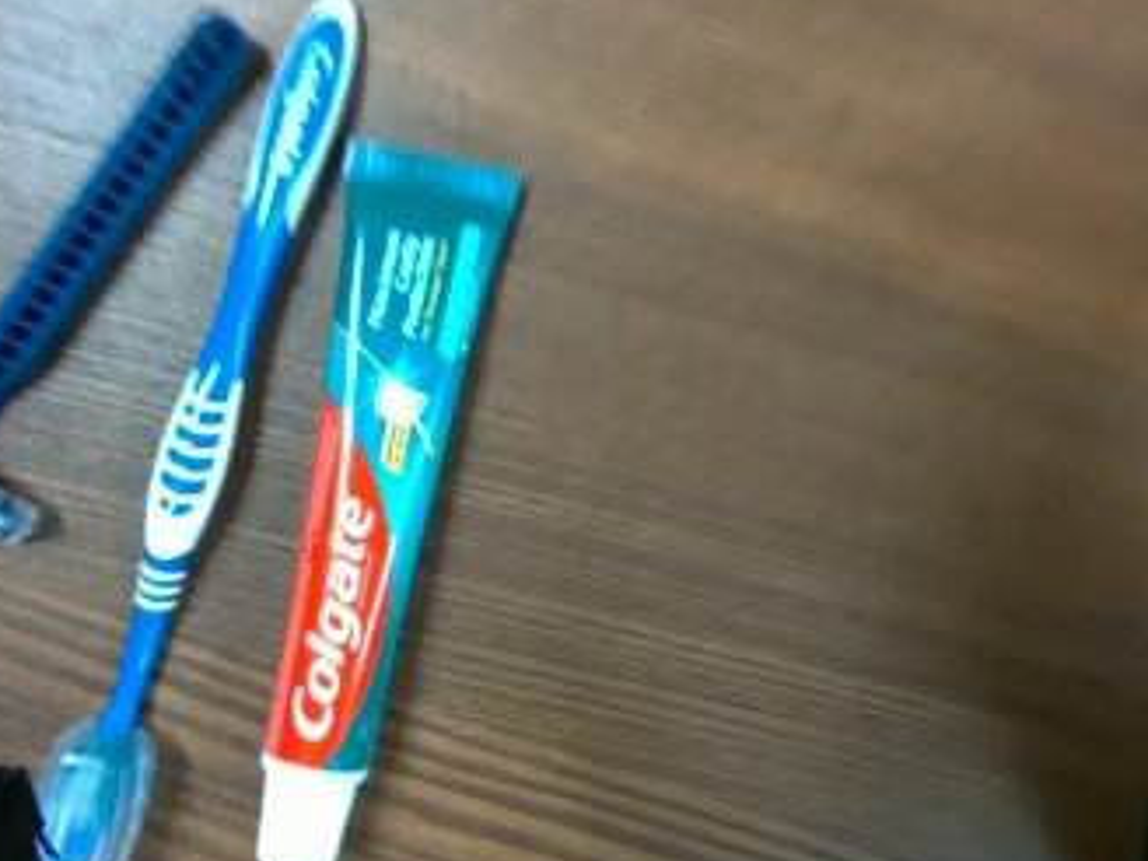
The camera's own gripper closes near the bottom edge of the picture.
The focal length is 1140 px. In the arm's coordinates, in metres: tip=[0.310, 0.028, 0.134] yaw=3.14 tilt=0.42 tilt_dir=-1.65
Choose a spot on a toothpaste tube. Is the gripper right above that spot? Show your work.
Toothpaste tube: at (376, 491)
Going straight down, the gripper lands at: (563, 558)
Error right in the image ≈ -0.037 m
Error up in the image ≈ 0.016 m
Image right, in the arm's axes = (cos(yaw), sin(yaw)) = (cos(3.14), sin(3.14)) = (-1.000, 0.002)
Image up, in the arm's axes = (-sin(yaw), cos(yaw)) = (-0.002, -1.000)
Move = error right · image right + error up · image up = -0.037 · (-1.000, 0.002) + 0.016 · (-0.002, -1.000) = (0.037, -0.016) m
New position = tip + move = (0.310, 0.028) + (0.037, -0.016) = (0.347, 0.012) m
Length of the move = √(0.037² + (-0.016)²) = 0.040 m
Lined up (within 0.02 m)? 0.040 ≥ 0.02, so no
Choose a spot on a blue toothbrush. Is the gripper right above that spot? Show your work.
Blue toothbrush: at (218, 421)
Going straight down, the gripper lands at: (563, 558)
Error right in the image ≈ -0.068 m
Error up in the image ≈ 0.029 m
Image right, in the arm's axes = (cos(yaw), sin(yaw)) = (cos(3.14), sin(3.14)) = (-1.000, 0.002)
Image up, in the arm's axes = (-sin(yaw), cos(yaw)) = (-0.002, -1.000)
Move = error right · image right + error up · image up = -0.068 · (-1.000, 0.002) + 0.029 · (-0.002, -1.000) = (0.068, -0.029) m
New position = tip + move = (0.310, 0.028) + (0.068, -0.029) = (0.378, -0.001) m
Length of the move = √(0.068² + (-0.029)²) = 0.074 m
Lined up (within 0.02 m)? 0.074 ≥ 0.02, so no
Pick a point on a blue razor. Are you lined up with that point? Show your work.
Blue razor: at (47, 281)
Going straight down, the gripper lands at: (563, 558)
Error right in the image ≈ -0.102 m
Error up in the image ≈ 0.056 m
Image right, in the arm's axes = (cos(yaw), sin(yaw)) = (cos(3.14), sin(3.14)) = (-1.000, 0.002)
Image up, in the arm's axes = (-sin(yaw), cos(yaw)) = (-0.002, -1.000)
Move = error right · image right + error up · image up = -0.102 · (-1.000, 0.002) + 0.056 · (-0.002, -1.000) = (0.102, -0.056) m
New position = tip + move = (0.310, 0.028) + (0.102, -0.056) = (0.412, -0.028) m
Length of the move = √(0.102² + (-0.056)²) = 0.116 m
Lined up (within 0.02 m)? 0.116 ≥ 0.02, so no
